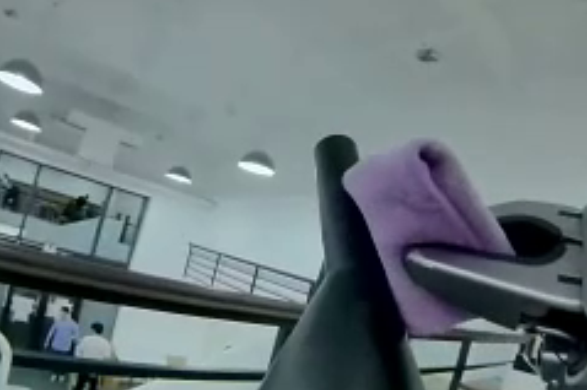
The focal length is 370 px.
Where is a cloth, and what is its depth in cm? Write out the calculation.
Pixel: (428, 224)
Edge pixels: (380, 256), (488, 210)
Span in pixels = sqrt((488 - 380)^2 + (256 - 210)^2) = 117 px
True span ≈ 6.9 cm
Distance = focal length * true span / span in pixels = 370 * 6.9 / 117 = 21.8 cm
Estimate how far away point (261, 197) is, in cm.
648.7
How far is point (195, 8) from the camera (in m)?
3.306
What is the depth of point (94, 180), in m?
6.192
